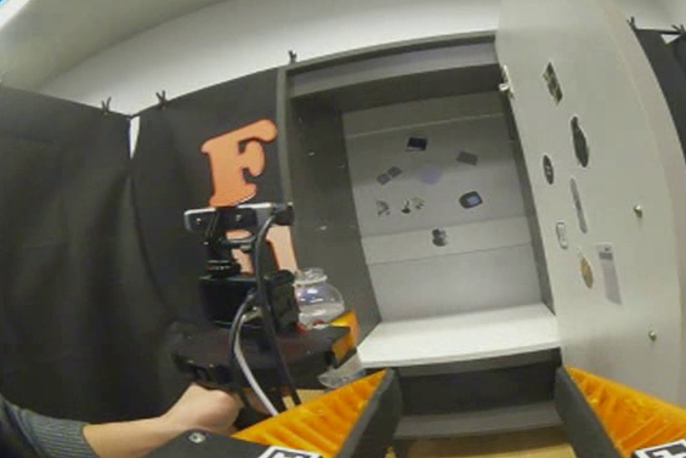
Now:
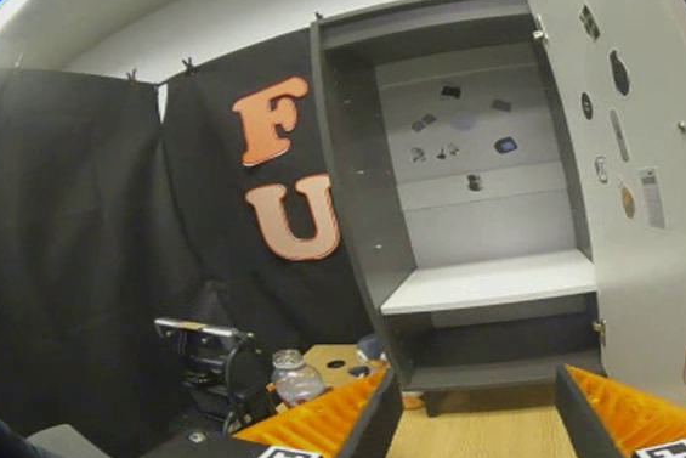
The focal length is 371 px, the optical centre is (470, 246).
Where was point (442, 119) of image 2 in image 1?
[408, 172]
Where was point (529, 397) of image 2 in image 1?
[497, 444]
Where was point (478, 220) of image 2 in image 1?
[443, 275]
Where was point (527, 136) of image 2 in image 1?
[492, 190]
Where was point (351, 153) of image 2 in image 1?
[313, 207]
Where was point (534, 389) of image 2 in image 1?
[502, 436]
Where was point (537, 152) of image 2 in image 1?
[502, 207]
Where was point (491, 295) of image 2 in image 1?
[455, 353]
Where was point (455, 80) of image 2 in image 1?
[422, 131]
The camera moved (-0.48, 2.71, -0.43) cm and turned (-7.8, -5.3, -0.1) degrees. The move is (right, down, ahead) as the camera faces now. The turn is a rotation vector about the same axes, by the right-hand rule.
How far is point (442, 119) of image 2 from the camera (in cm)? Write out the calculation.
In image 1: (408, 172)
Lens distortion: too large to triangulate
Estimated depth ~ 88.2 cm
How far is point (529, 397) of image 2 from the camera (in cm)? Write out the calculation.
In image 1: (497, 444)
Lens distortion: too large to triangulate
Estimated depth ~ 73.5 cm
